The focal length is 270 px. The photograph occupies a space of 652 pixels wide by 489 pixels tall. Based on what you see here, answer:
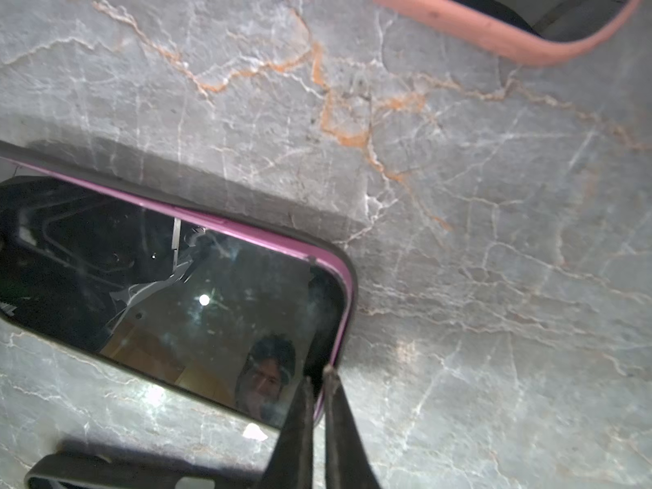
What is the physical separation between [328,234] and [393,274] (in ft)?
0.082

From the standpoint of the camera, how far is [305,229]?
0.093 metres

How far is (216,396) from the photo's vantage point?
109 mm

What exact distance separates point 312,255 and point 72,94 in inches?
3.98

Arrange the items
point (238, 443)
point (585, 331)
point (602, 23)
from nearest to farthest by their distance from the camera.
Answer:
point (602, 23) < point (585, 331) < point (238, 443)

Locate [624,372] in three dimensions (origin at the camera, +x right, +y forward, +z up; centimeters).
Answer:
(9.3, 9.0, -3.7)

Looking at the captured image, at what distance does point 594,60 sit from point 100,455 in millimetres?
249

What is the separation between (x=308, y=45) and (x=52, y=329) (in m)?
0.142

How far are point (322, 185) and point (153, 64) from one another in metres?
0.066

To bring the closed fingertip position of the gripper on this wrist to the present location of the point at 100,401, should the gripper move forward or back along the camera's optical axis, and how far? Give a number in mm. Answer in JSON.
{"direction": "forward", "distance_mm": 39}

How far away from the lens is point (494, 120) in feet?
0.251

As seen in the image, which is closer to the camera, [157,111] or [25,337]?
[157,111]

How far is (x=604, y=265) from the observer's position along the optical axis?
0.083 metres

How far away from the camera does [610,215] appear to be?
3.10 inches

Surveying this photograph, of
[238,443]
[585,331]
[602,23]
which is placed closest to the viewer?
[602,23]

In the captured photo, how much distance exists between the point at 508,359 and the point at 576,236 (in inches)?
1.65

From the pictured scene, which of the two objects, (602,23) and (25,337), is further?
(25,337)

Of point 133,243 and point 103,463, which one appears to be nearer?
point 133,243

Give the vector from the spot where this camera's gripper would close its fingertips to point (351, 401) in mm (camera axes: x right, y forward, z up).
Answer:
(14, 14, -10)

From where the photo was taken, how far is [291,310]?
0.089 metres

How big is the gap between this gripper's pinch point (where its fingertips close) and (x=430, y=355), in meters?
0.042

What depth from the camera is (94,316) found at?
10.6 cm

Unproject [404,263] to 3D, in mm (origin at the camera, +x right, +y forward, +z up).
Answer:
(25, 91, -6)

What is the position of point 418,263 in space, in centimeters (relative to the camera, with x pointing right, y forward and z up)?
(3.0, 9.1, -0.6)

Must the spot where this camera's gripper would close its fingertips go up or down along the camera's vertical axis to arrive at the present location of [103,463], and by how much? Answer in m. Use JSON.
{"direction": "down", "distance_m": 0.056}

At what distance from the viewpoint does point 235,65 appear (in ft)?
0.270

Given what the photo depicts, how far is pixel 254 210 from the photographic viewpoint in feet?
0.310
